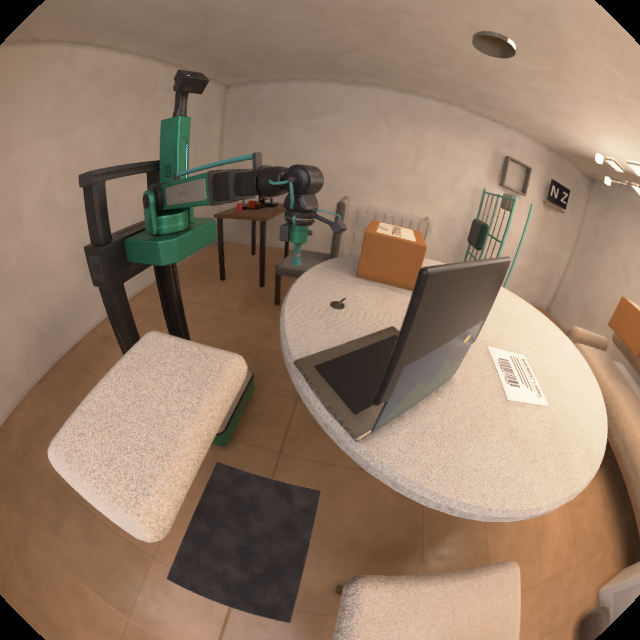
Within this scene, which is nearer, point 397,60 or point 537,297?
point 397,60

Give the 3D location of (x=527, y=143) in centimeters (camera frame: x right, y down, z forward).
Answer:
(301.3, -256.3, 215.6)

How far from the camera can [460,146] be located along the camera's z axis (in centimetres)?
252.2

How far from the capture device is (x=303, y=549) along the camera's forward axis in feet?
1.031

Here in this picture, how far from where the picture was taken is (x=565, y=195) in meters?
2.225

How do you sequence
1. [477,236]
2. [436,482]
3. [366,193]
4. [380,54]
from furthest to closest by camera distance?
[366,193] → [477,236] → [380,54] → [436,482]

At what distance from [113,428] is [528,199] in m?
4.676

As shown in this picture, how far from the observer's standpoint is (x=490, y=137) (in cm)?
231.3

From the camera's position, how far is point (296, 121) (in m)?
2.758

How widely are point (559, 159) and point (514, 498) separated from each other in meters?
4.651

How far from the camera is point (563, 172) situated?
215.2 centimetres

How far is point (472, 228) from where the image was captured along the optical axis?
2628 millimetres

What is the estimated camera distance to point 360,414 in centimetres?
58.2

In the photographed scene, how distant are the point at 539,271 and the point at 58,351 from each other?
634.9cm

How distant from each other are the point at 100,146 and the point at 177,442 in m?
2.565

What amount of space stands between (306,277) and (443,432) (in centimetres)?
90.8

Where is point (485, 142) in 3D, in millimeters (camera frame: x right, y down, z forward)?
(2292, -2458, 2379)

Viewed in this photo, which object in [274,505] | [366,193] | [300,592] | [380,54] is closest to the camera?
[274,505]

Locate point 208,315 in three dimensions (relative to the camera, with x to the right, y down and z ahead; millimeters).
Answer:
(-1021, -41, 2176)

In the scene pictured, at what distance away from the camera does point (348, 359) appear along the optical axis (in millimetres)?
740

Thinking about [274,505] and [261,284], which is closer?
[274,505]

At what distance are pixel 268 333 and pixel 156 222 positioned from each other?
1.445 m

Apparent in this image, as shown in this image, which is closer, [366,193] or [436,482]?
[436,482]
